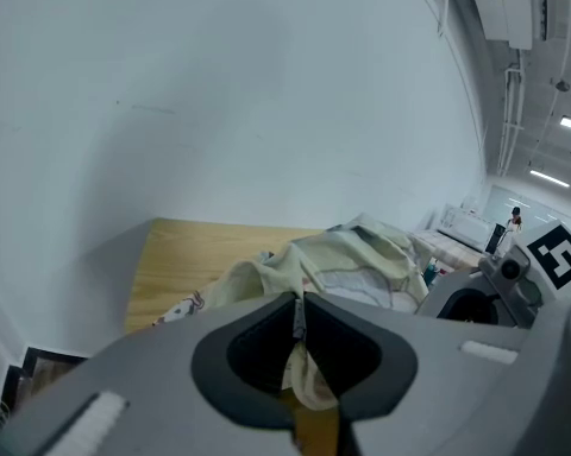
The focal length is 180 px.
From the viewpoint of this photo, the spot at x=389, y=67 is 46 centimeters away.
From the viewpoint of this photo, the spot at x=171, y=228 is 38 centimeters away.
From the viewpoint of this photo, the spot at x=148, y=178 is 35 centimeters away.
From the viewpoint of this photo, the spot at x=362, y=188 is 67 centimeters away.
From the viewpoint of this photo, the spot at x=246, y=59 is 31 centimeters away.
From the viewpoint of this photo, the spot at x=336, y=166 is 56 centimeters away.
